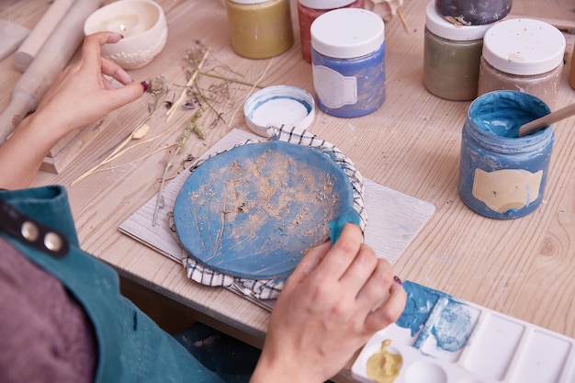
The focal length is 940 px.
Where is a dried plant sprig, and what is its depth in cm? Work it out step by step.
Pixel: (170, 162)
Edge pixels: (152, 225), (200, 108)
Apparent span = √((200 - 152)² + (225 - 108)²) = 126 px
Real span ≈ 14.7 cm
Depth = focal length · real span / apparent span = 940 · 14.7 / 126 = 109.7 cm
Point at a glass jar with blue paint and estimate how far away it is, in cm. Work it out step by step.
Pixel: (504, 155)
Edge pixels: (500, 219), (509, 90)
Apparent span = √((509 - 500)² + (219 - 90)²) = 129 px
Real span ≈ 12.5 cm
Depth = focal length · real span / apparent span = 940 · 12.5 / 129 = 91.1 cm
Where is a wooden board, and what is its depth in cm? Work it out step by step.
Pixel: (378, 201)
Edge pixels: (125, 220), (431, 215)
Apparent span = √((431 - 125)² + (220 - 215)²) = 306 px
Real span ≈ 31.1 cm
Depth = focal length · real span / apparent span = 940 · 31.1 / 306 = 95.5 cm
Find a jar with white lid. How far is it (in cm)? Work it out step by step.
Pixel: (348, 61)
Edge pixels: (347, 8), (350, 117)
Apparent span = √((350 - 347)² + (117 - 8)²) = 109 px
Real span ≈ 12.0 cm
Depth = focal length · real span / apparent span = 940 · 12.0 / 109 = 103.5 cm
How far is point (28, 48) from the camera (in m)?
1.224
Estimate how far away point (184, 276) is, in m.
0.934
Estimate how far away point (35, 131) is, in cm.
103.1
